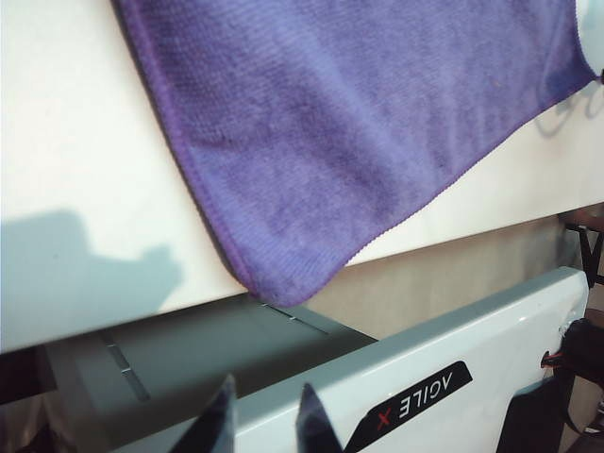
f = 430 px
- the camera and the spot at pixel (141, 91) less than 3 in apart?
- no
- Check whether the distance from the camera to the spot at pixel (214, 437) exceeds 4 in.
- no
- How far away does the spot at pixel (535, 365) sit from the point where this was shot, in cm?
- 43.6 cm
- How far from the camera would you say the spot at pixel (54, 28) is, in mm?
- 115 mm
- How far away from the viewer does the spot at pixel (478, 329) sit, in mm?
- 352 mm
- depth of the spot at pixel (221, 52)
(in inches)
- 5.3 in
